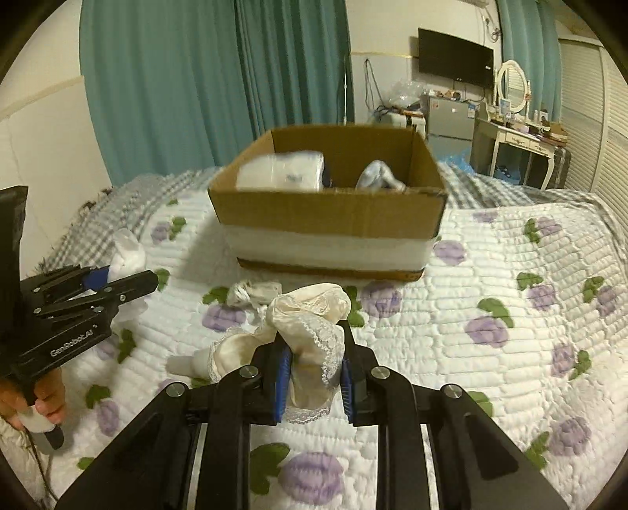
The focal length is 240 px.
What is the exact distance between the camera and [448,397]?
0.058 metres

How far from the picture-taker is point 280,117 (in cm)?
186.2

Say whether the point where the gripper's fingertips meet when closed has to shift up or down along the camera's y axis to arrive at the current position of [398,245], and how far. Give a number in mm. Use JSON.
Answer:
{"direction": "up", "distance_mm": 53}

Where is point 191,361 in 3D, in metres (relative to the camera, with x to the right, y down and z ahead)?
(-0.117, 0.094, 0.198)

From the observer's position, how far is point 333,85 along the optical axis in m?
1.642

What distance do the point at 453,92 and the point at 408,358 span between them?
2.068 m

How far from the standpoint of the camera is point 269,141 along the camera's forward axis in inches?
12.40

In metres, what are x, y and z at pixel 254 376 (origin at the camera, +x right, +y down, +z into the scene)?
(-0.020, 0.039, 0.074)

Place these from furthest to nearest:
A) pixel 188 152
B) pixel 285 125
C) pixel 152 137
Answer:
pixel 285 125 > pixel 188 152 > pixel 152 137

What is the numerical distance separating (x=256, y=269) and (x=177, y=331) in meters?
0.119

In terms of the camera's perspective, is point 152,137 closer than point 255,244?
No

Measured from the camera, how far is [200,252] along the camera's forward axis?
307 millimetres

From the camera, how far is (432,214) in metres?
0.178

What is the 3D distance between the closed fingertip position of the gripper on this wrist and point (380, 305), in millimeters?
125

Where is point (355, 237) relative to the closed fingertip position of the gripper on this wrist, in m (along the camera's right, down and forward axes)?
(0.035, -0.059, 0.079)

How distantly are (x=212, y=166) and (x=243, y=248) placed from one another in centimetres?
141.7

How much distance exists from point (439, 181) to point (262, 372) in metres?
0.205

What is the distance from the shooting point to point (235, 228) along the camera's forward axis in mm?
230

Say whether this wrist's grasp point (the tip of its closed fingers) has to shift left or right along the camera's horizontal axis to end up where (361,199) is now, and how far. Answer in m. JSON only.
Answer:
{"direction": "right", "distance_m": 0.036}

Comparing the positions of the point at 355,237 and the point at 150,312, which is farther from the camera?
the point at 150,312

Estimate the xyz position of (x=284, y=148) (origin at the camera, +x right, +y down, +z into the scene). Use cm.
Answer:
(-4.3, -17.3, 33.4)

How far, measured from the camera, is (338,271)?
9.79 inches

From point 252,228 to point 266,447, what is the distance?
18.9 centimetres

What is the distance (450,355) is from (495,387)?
5.9 cm

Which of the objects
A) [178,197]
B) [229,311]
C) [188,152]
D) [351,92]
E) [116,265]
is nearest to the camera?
[116,265]

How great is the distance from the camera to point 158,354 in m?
0.203

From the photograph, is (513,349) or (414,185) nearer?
(513,349)
